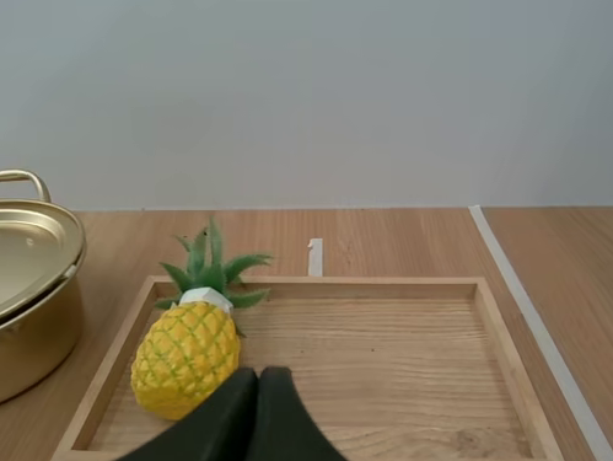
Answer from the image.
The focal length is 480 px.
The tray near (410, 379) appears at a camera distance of 295 mm.
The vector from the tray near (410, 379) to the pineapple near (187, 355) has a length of 140 mm.
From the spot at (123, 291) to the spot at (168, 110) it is 177 mm.
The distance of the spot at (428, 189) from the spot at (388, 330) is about 204 mm.
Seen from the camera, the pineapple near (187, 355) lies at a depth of 245 mm.
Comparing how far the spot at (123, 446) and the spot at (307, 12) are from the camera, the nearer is the spot at (123, 446).
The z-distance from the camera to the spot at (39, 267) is 302 mm.
